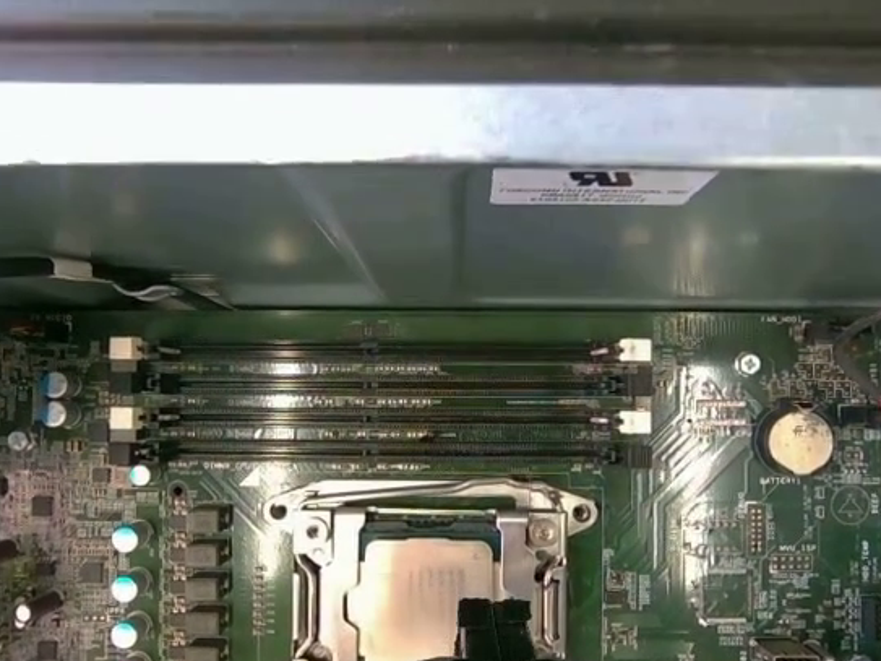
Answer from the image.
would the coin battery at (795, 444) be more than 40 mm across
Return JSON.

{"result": false}

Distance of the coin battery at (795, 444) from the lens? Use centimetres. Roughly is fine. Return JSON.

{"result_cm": 19}

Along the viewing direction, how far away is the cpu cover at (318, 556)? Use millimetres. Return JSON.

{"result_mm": 198}

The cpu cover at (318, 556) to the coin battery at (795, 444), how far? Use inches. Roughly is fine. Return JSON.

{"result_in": 6}

